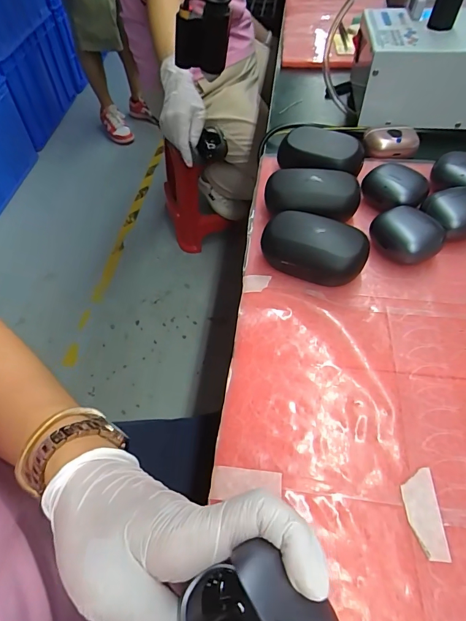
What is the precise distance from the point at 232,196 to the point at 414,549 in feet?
3.560

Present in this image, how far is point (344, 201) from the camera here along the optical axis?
34.4cm

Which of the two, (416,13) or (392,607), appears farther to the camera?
(416,13)

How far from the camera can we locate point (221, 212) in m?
1.266

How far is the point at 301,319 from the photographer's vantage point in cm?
30.1

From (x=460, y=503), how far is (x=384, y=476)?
43mm

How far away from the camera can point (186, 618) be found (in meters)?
0.162

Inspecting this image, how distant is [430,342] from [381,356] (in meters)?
0.040

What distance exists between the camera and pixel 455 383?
0.263 metres

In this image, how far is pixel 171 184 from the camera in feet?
4.371

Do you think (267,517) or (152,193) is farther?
(152,193)

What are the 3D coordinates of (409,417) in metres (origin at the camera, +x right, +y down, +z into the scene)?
(0.117, 0.071, 0.250)

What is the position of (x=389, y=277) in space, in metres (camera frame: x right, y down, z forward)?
(0.133, -0.028, 0.322)

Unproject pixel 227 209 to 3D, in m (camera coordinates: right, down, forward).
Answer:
(-0.017, -0.333, 1.245)

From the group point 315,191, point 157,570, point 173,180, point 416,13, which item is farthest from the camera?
point 173,180

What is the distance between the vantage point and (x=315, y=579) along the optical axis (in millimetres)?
143

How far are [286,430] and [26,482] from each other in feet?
0.527

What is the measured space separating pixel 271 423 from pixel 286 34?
691mm

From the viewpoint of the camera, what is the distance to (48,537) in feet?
0.917

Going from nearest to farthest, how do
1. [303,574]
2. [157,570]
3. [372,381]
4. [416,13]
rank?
[303,574] < [157,570] < [372,381] < [416,13]

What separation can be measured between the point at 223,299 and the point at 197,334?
0.135 meters

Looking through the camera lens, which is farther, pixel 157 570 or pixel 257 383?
pixel 257 383

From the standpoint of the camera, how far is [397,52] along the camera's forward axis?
39.5 centimetres
